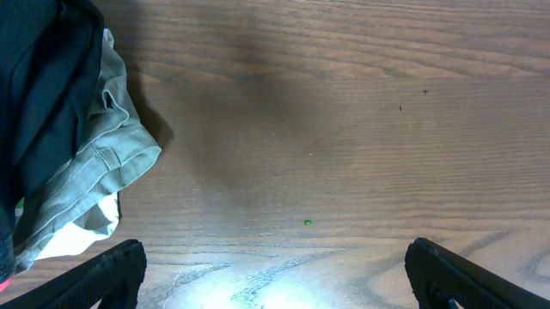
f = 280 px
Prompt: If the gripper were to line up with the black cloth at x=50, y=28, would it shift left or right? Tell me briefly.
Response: Left!

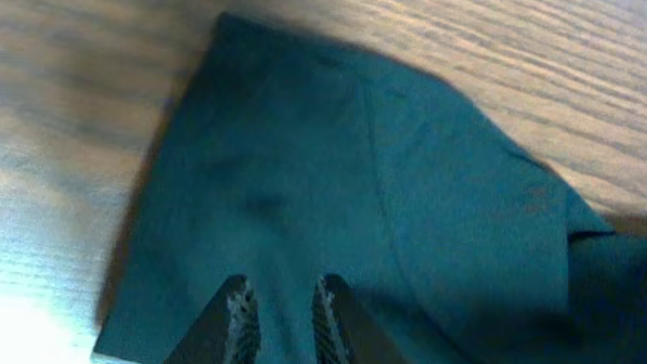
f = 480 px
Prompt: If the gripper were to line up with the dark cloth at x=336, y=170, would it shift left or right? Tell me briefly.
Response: Right!

